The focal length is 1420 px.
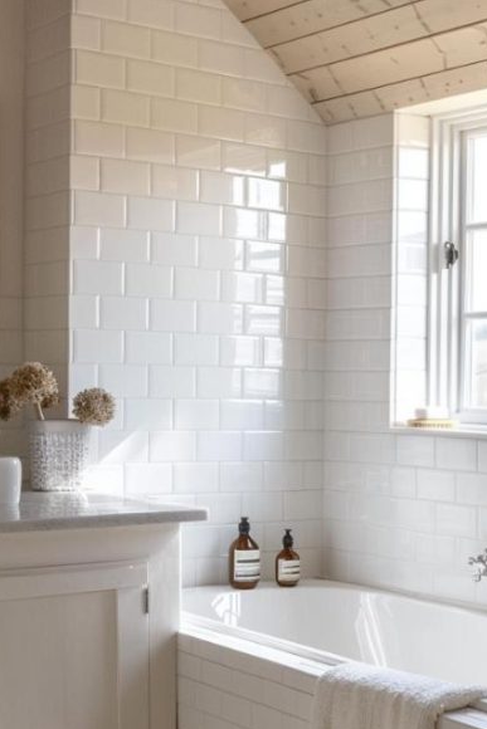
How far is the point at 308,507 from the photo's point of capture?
4.75 m

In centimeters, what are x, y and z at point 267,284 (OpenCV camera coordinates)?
(8, -26, 464)

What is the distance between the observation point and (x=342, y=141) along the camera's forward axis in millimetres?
4735

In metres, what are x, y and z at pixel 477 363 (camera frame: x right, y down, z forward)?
(0.74, 0.00, 4.46)

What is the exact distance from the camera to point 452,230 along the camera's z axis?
4542 millimetres

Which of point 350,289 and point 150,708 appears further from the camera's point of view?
point 350,289

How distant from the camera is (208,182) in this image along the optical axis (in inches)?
176

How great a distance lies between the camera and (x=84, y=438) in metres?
4.08

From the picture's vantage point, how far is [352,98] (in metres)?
4.60

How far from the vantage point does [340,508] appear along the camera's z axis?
4.71 meters

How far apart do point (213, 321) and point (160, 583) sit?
1.06m

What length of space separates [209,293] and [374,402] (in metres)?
0.64

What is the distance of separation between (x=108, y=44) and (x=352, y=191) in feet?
3.08

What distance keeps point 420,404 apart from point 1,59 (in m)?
1.68

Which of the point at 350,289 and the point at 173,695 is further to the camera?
the point at 350,289

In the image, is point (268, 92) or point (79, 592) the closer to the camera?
point (79, 592)

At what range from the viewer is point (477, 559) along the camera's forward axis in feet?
13.3

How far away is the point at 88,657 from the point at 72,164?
1.47 metres

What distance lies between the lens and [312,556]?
4.75m

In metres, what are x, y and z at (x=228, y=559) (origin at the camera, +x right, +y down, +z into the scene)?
(-0.05, 0.63, 4.53)

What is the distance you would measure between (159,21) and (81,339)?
3.30 feet
